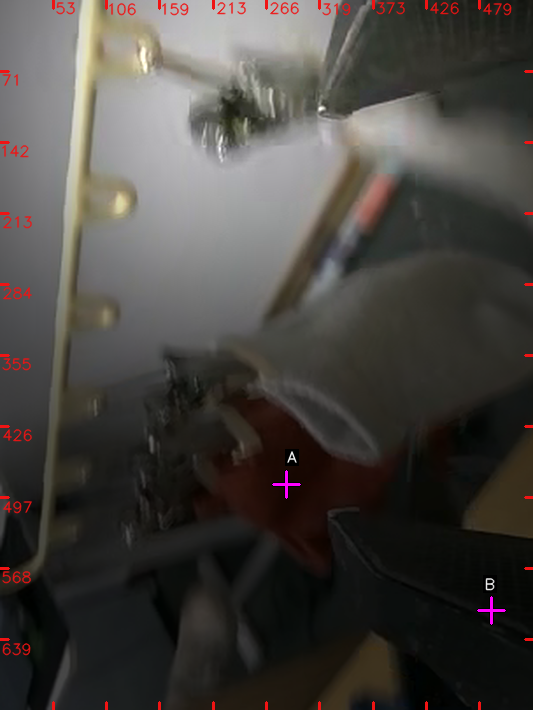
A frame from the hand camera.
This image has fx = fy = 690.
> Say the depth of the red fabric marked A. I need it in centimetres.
27.7 centimetres
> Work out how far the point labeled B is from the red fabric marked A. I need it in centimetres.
21.4 centimetres
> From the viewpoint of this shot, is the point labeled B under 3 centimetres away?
no
